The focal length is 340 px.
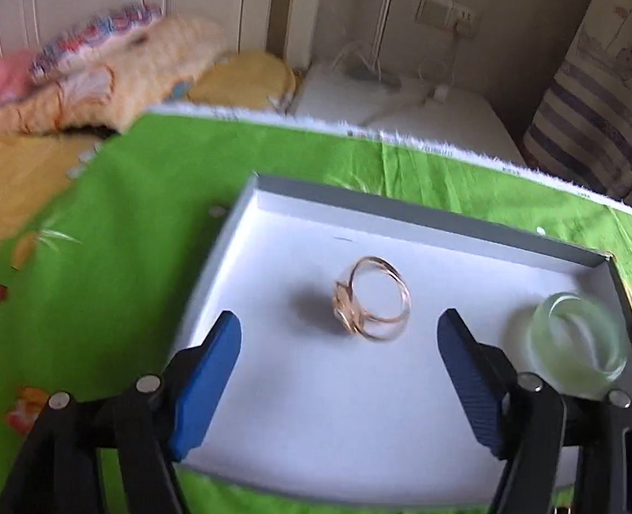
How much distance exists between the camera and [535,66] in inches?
28.21

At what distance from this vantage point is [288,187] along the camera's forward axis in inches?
8.38

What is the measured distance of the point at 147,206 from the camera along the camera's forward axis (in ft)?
0.723

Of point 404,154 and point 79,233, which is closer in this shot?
point 79,233

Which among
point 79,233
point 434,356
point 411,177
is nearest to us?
point 434,356

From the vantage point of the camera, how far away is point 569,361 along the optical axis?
15.2 cm

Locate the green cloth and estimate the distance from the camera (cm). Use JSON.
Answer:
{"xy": [121, 253], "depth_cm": 19.3}

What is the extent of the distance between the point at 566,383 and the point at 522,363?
0.108ft

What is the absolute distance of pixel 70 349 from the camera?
5.85 inches

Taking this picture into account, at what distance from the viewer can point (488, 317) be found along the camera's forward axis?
194mm

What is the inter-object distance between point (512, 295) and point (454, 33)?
0.840m

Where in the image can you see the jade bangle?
(579, 344)

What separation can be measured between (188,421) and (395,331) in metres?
0.136

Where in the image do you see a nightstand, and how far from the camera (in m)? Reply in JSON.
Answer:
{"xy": [395, 105], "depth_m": 0.681}

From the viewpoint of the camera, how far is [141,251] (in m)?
0.196

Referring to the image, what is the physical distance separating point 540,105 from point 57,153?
3.536 feet

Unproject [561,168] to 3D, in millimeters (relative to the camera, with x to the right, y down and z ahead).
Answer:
(554, -192, 598)

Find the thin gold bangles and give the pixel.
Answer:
[374,305]

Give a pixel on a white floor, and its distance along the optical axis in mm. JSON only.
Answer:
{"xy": [340, 407], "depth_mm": 154}

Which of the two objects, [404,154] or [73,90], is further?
[73,90]

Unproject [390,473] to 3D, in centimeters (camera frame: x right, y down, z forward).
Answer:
(3.3, 10.4, 13.4)

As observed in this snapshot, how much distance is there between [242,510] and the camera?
118 mm
